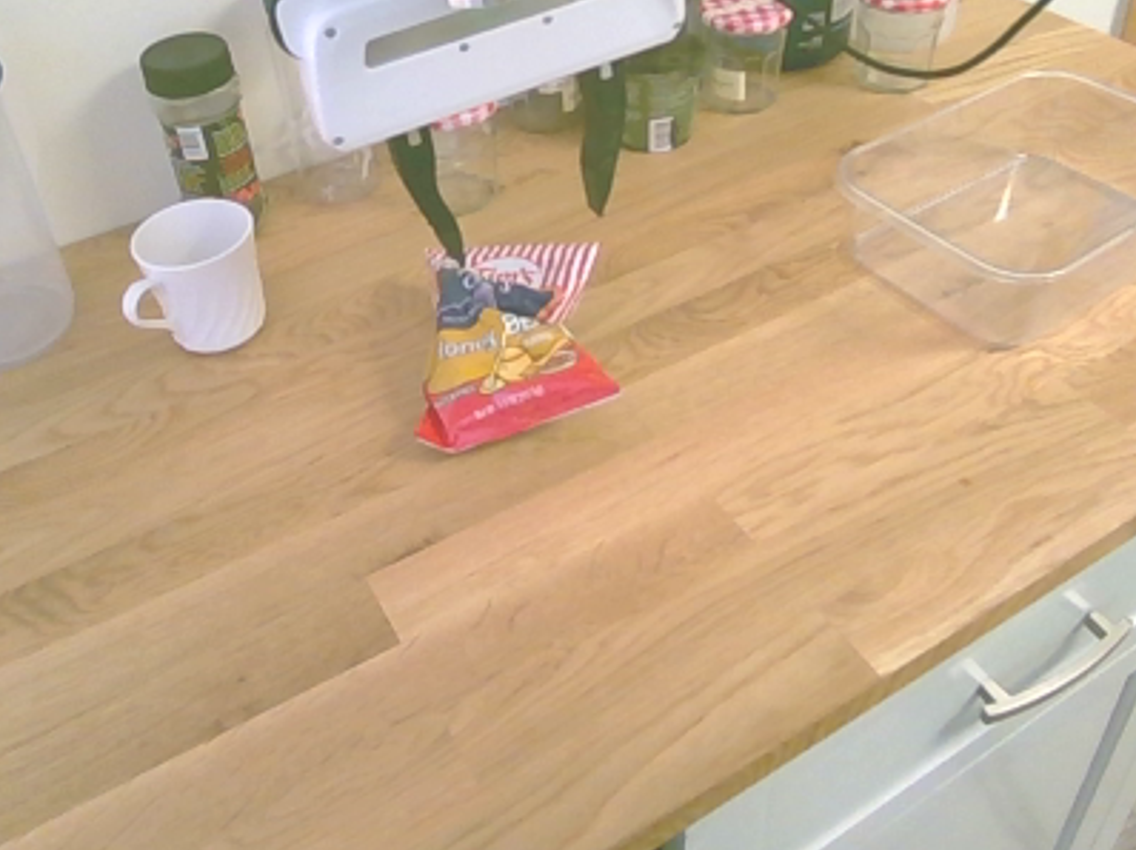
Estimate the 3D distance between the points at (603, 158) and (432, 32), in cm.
13.3
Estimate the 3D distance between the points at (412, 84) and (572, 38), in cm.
8.5
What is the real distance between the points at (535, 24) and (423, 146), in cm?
8.4
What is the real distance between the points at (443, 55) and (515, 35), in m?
0.037
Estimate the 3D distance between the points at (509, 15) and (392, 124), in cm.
7.8
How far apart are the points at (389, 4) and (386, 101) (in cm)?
4.9
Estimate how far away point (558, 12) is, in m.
0.558
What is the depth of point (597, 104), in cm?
60.5
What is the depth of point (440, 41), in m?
0.545
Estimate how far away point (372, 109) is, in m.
0.547
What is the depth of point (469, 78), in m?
0.558
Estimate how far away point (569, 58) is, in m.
0.574
